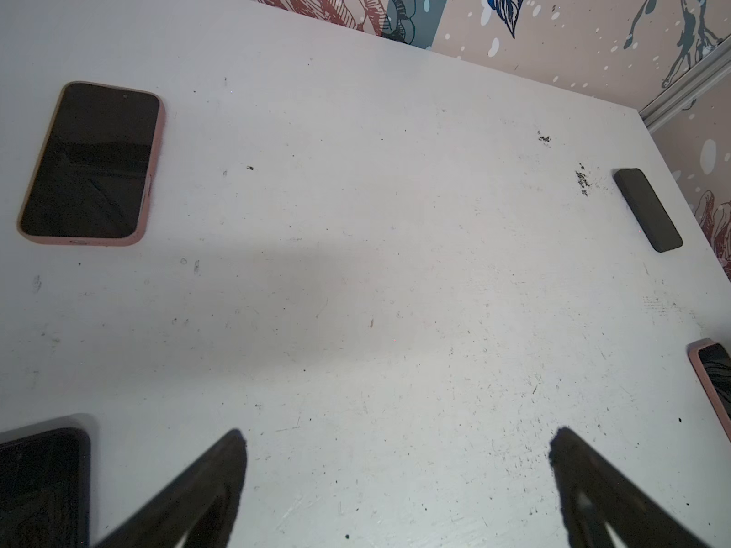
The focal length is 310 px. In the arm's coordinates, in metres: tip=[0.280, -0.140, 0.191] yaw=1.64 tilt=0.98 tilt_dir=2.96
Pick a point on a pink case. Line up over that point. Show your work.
Pink case: pixel (56, 240)
Where the gripper would land: (316, 440)
Gap right in the picture ≈ -0.206 m
Gap up in the picture ≈ 0.128 m
Picture right, in the arm's axes = (cos(yaw), sin(yaw)) = (cos(1.64), sin(1.64)) = (-0.069, 0.998)
Picture up, in the arm's axes = (-sin(yaw), cos(yaw)) = (-0.998, -0.069)
Move = gap right * picture right + gap up * picture up = -0.206 * (-0.069, 0.998) + 0.128 * (-0.998, -0.069) = (-0.114, -0.214) m
New position = tip + move = (0.280, -0.140) + (-0.114, -0.214) = (0.166, -0.354) m
Distance to move = sqrt((-0.114)^2 + (-0.214)^2) = 0.242 m
Lined up before the move (within 0.02 m)? 0.242 >= 0.02, so no
